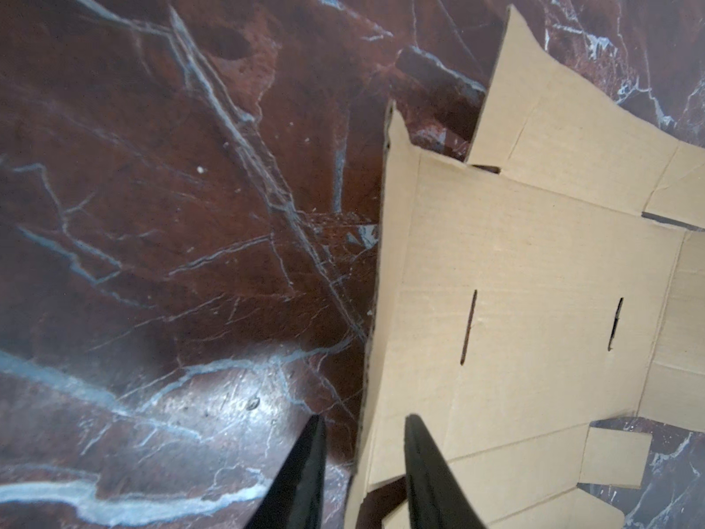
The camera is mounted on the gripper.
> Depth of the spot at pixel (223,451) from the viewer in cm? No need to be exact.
12 centimeters
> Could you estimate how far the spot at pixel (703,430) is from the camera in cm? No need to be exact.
22 centimeters
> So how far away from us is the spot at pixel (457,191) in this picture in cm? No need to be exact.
14 centimeters
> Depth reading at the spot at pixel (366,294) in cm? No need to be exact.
13 centimeters
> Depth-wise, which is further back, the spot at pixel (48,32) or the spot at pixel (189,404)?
the spot at pixel (189,404)
